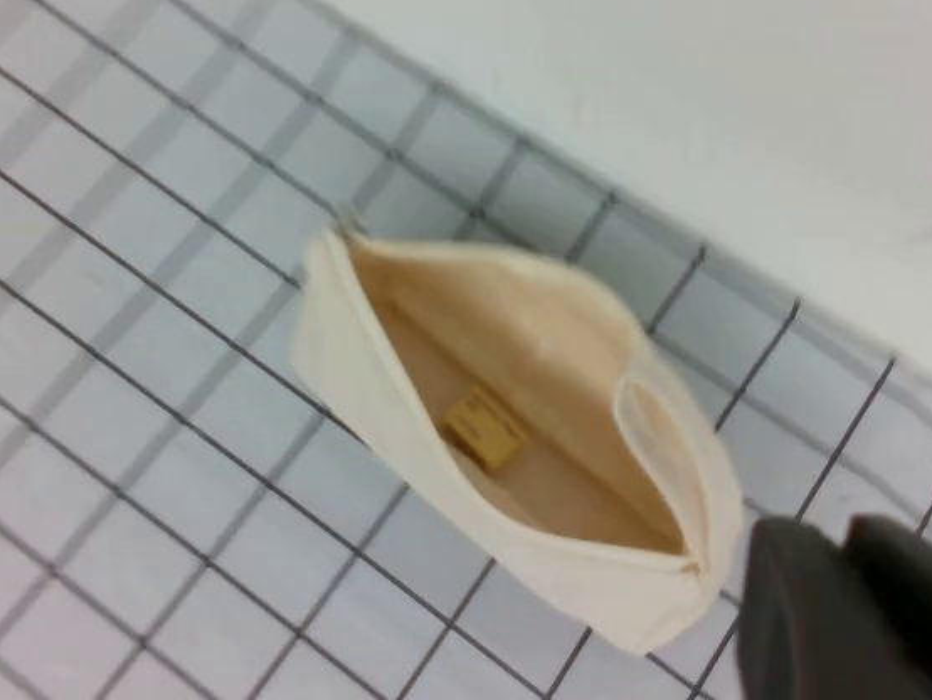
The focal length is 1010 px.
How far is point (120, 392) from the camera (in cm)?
48.1
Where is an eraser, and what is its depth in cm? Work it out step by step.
Position in the image: (483, 431)
Opposite edges: (455, 404), (512, 457)
Size in the image = sqrt((512 - 455)**2 + (457 - 404)**2) = 78 px
True size ~ 3.5 cm
Distance from the camera = focal length * true size / size in the image = 1010 * 3.5 / 78 = 45.3 cm
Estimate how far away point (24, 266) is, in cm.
50.0
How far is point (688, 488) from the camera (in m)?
0.37
